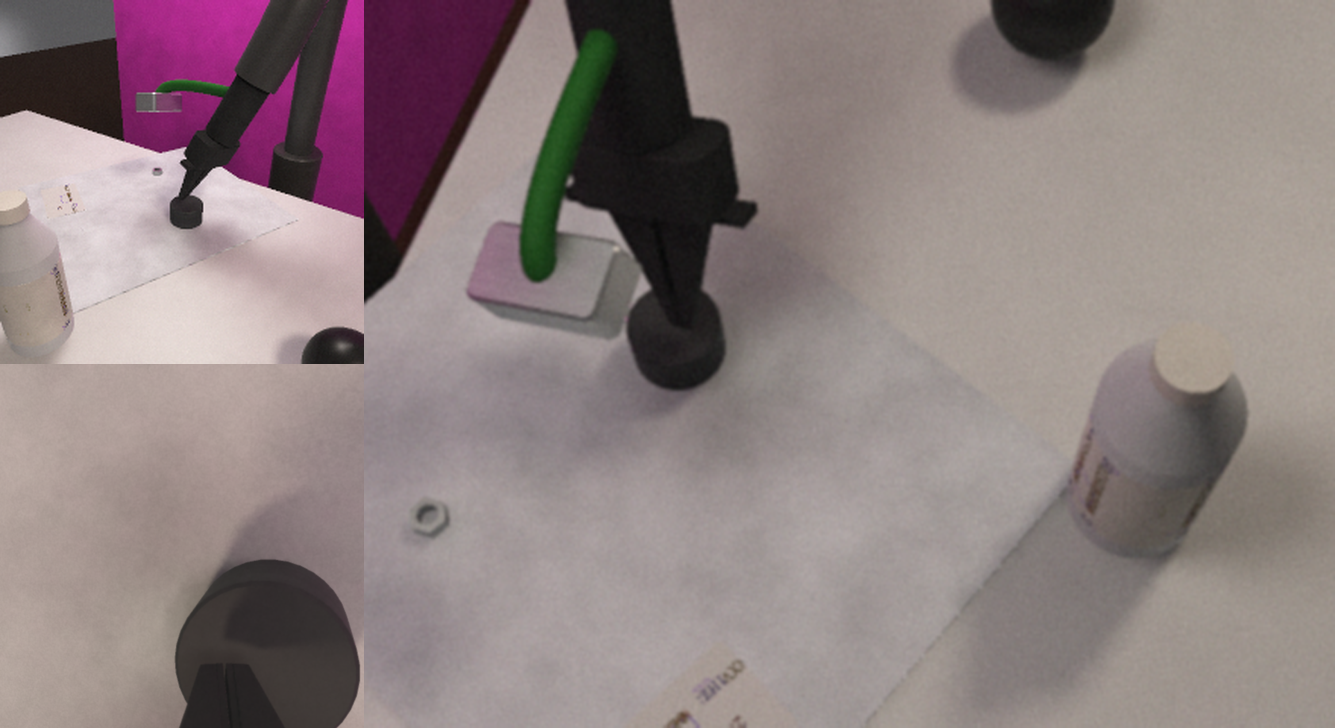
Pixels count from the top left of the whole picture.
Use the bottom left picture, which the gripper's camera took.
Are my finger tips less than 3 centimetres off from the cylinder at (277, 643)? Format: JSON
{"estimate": true}
